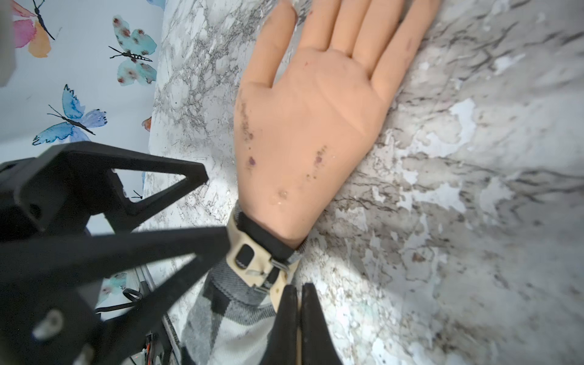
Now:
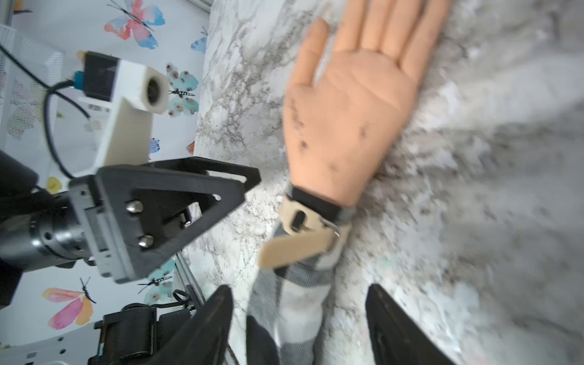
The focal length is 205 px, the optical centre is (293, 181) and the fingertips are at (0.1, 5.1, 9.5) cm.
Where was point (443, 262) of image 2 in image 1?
[435, 323]
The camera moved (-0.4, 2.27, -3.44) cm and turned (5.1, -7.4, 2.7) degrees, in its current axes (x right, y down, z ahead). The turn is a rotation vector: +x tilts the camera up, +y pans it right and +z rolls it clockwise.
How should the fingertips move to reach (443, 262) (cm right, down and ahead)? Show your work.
Same point in image 1: (435, 323)
Lens distortion: small
Corrected for the turn = (435, 323) rotated by (-5.1, 7.4, -2.7) degrees = (500, 362)
Disparity in y = 362 - 262 = 100 px
Pixels from centre = 362 - 181 = 181 px
Depth = (focal length × move down - pixels from centre × move ahead) / disparity = (205 × 2.27 - 181 × (-3.44)) / 100 = (465.35 - (-622.64)) / 100 = 1087.99 / 100 = 10.9 cm
Right of the camera ≈ 8.0 cm
Down from the camera ≈ 4.0 cm
From the fingertips = (right, down, depth) - fingertips = (8.0, 4.0, 10.9) - (0.1, 5.1, 9.5) = (7.9, -1.1, 1.4) cm
Between the fingers? no
